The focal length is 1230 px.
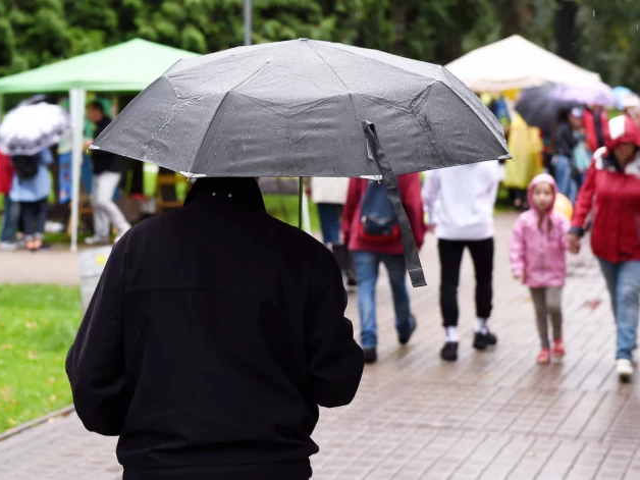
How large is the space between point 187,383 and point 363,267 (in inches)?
241

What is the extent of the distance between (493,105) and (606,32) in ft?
74.1

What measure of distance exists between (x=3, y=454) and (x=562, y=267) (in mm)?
4290

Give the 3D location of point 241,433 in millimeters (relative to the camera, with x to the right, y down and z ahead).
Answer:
(-191, 469, 2987)

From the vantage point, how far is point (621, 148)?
8.20 metres

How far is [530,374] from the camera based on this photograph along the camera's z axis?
28.3 ft

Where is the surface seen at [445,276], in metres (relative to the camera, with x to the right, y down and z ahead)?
(0.93, 0.27, 9.07)

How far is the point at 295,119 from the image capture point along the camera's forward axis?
10.3 feet

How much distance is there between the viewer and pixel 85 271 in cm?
940

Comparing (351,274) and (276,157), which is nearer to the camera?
(276,157)

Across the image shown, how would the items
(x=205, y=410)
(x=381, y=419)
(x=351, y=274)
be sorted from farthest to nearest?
(x=351, y=274), (x=381, y=419), (x=205, y=410)

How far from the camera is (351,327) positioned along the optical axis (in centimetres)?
319

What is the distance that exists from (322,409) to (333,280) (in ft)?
15.5

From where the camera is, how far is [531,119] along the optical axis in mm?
18130

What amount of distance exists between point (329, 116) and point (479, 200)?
5.79 metres

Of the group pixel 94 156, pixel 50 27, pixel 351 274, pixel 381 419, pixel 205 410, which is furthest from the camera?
pixel 50 27

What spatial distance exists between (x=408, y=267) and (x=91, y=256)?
6.73 metres

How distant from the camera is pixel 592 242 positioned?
28.0 ft

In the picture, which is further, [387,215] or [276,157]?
[387,215]

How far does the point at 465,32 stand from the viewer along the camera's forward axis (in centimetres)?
3430

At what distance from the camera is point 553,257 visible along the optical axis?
8893 mm

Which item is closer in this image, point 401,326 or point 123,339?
point 123,339

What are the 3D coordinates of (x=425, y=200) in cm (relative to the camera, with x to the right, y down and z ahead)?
(78, -29, 912)
